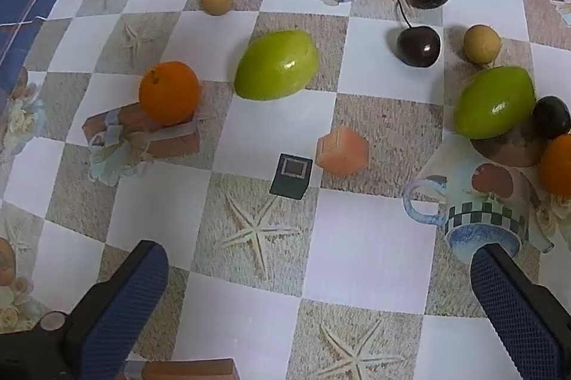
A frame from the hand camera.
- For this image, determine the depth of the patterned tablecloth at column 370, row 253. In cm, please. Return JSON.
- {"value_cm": 18.6}
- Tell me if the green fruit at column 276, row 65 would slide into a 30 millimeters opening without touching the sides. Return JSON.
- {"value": false}
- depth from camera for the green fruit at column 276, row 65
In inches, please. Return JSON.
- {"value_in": 7.8}
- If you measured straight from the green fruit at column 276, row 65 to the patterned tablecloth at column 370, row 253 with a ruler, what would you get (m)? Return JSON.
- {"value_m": 0.115}
